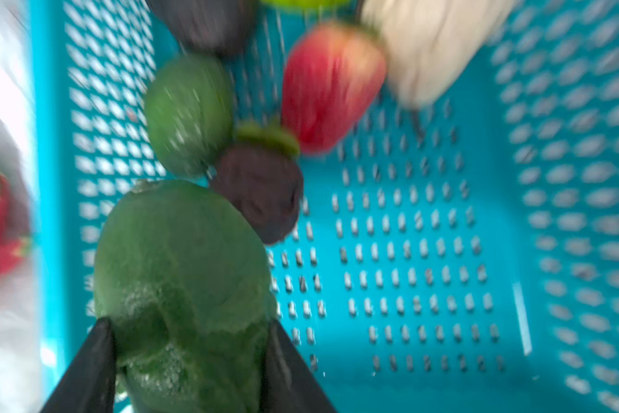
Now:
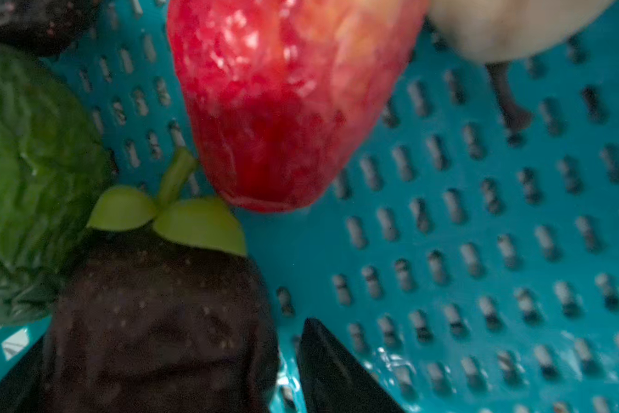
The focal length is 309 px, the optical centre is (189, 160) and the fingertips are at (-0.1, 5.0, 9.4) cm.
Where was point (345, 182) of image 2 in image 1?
[344, 150]
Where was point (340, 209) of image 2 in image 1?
[340, 163]
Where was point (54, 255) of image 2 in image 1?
[218, 143]
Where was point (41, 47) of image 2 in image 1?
[224, 58]
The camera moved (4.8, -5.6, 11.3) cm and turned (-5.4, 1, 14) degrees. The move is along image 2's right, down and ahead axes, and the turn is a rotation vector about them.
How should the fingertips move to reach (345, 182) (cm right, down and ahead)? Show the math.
Match in image 1: (344, 150)
Lens distortion: small
Corrected for the turn = (344, 150) rotated by (5.4, -1, -14) degrees = (329, 84)
Parallax in y = 84 - 182 = -98 px
Pixels from centre = 84 - 160 = -76 px
Depth = (focal length × move down - pixels from centre × move ahead) / parallax = (309 × (-5.6) - (-76) × 11.3) / (-98) = (-1730.4 - (-858.8)) / (-98) = -871.6 / (-98) = 8.9 cm
Right of the camera = (x - centre x) × depth / focal length = (345 - 189) × 8.9 / 309 = 4.5 cm
Down from the camera = (y - centre y) × depth / focal length = (182 - 160) × 8.9 / 309 = 0.6 cm
From the fingertips = (right, down, depth) - fingertips = (4.5, 0.6, 8.9) - (-0.1, 5.0, 9.4) = (4.6, -4.4, -0.5) cm
Between the fingers? no
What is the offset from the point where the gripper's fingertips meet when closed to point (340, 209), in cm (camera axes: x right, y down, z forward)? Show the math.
Match in image 1: (340, 163)
Lens distortion: small
Corrected for the turn = (340, 163) rotated by (5.4, -1, -14) degrees = (327, 98)
Parallax in y = 98 - 209 = -111 px
Pixels from centre = 98 - 160 = -62 px
Depth = (focal length × move down - pixels from centre × move ahead) / parallax = (309 × (-5.6) - (-62) × 11.3) / (-111) = (-1730.4 - (-700.6)) / (-111) = -1029.8 / (-111) = 9.3 cm
Right of the camera = (x - centre x) × depth / focal length = (340 - 189) × 9.3 / 309 = 4.5 cm
Down from the camera = (y - centre y) × depth / focal length = (209 - 160) × 9.3 / 309 = 1.5 cm
From the fingertips = (right, down, depth) - fingertips = (4.5, 1.5, 9.3) - (-0.1, 5.0, 9.4) = (4.6, -3.5, -0.1) cm
Between the fingers? no
